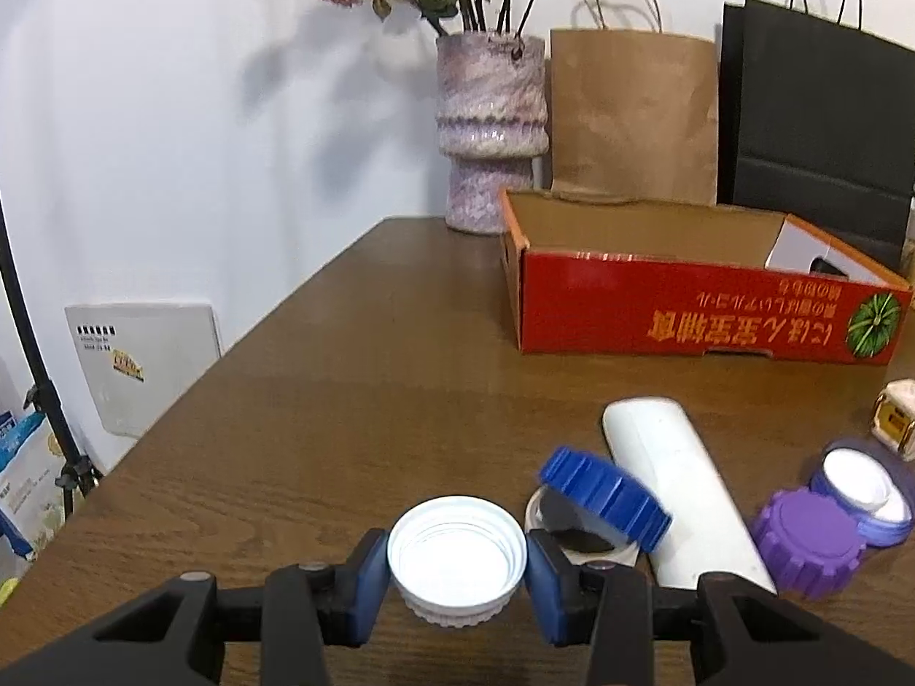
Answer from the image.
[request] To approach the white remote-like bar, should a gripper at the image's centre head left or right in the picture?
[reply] right
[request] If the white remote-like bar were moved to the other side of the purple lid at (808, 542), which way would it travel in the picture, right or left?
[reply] right
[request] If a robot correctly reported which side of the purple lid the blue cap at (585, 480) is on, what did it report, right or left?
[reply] left
